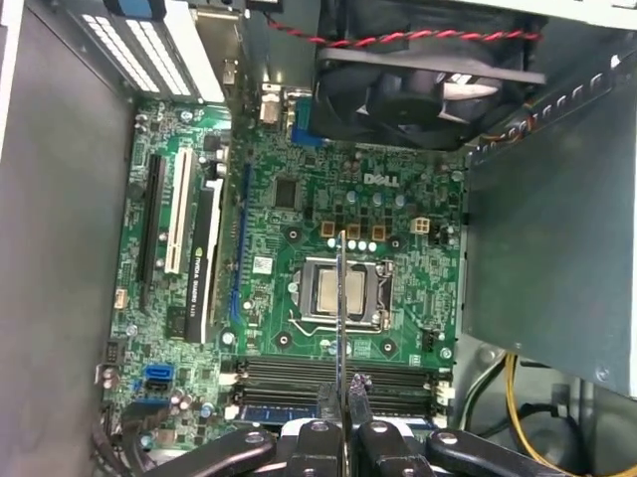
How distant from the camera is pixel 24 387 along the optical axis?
0.623 feet

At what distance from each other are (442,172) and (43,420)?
0.964ft

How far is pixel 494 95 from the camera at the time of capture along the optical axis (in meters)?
0.180

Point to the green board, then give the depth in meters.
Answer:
(397, 199), 0.283 meters

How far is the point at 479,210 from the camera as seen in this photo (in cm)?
28.9

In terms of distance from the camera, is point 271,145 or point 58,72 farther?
point 271,145

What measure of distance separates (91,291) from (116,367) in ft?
0.191

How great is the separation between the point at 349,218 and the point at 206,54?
0.460 ft

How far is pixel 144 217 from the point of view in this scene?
270 millimetres

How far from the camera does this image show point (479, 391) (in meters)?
0.279

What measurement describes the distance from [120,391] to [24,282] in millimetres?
117

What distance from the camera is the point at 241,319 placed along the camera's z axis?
0.277 meters

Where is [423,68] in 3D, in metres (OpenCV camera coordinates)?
(0.041, -0.067, 0.149)

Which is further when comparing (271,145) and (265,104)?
(271,145)

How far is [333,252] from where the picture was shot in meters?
0.284

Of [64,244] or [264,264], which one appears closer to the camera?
[64,244]

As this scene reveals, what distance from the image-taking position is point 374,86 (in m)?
0.186

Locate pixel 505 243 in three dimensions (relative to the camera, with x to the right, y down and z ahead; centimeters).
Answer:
(12.0, 0.0, 25.0)
